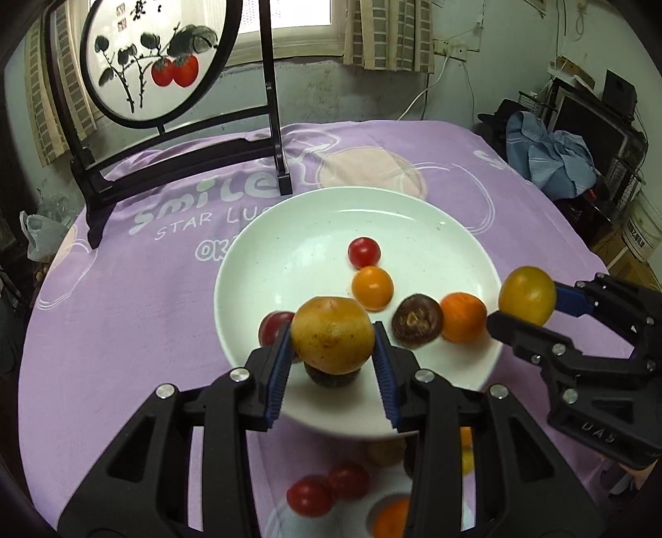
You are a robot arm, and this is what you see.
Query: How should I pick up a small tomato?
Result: Close the jaws gently around its sides, using just enough force to lift it without crushing the skin.
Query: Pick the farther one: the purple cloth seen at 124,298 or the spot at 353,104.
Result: the spot at 353,104
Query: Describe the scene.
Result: Black gripper jaws hold a round yellowish-brown item over a white plate with small, round produce in red, orange and dark brown. The plate rests on a purple cloth with printed lettering, and another black gripper at the right holds a yellow item. Behind are a decorative black-framed screen, patterned curtains and a cluttered corner.
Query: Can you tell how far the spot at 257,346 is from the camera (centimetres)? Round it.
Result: 18 cm
